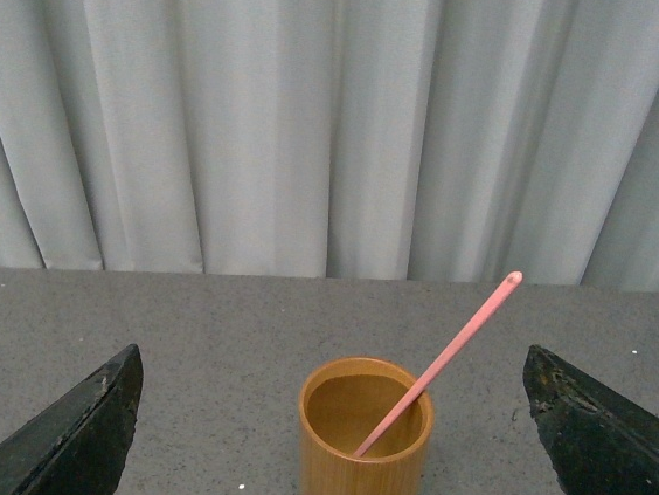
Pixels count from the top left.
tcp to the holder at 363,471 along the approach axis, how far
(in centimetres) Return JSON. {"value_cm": 8.9}
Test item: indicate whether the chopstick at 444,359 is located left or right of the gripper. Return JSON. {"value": "right"}
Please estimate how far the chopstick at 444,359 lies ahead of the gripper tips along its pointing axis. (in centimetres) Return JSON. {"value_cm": 13.1}
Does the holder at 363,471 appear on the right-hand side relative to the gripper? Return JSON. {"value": true}
